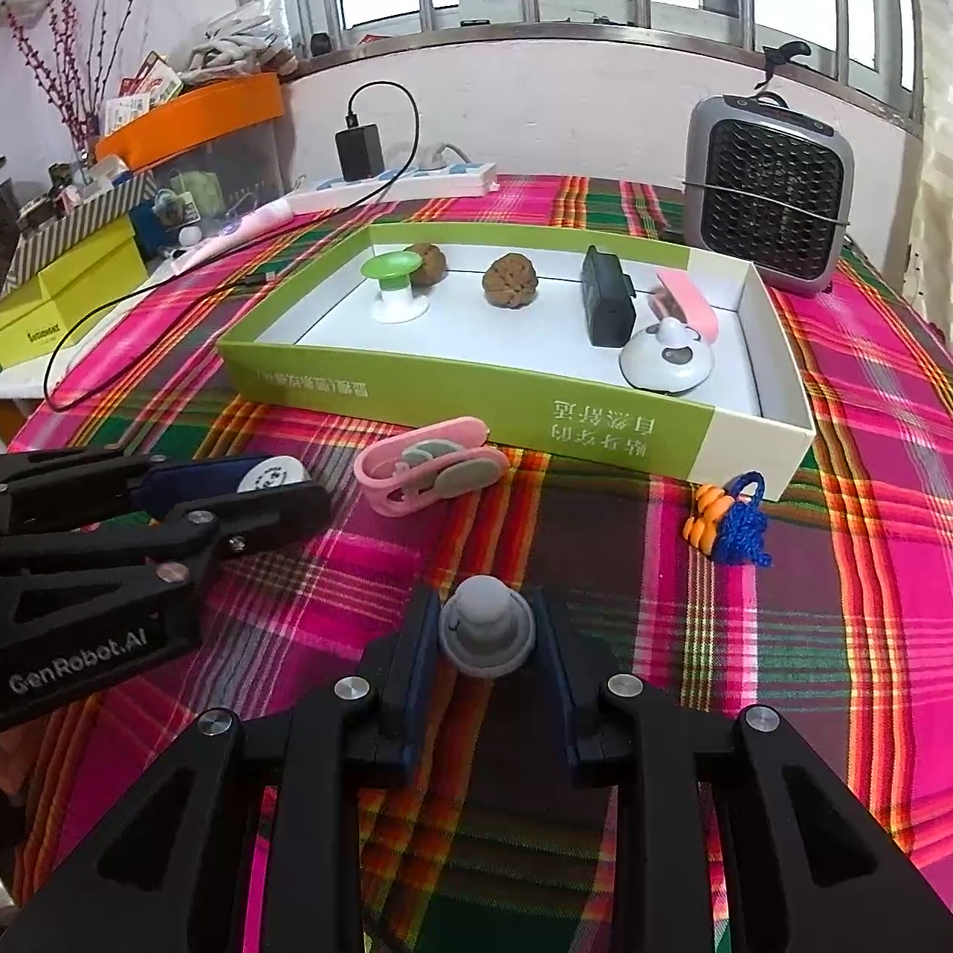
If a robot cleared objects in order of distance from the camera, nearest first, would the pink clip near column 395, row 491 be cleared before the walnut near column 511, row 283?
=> yes
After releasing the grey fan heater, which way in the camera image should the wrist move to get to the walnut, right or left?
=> left
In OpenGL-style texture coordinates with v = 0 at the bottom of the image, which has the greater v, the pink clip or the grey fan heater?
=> the grey fan heater
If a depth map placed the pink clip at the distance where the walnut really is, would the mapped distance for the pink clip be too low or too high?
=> too high
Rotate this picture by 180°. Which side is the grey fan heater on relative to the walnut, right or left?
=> left
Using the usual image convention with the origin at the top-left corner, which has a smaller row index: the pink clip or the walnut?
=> the walnut
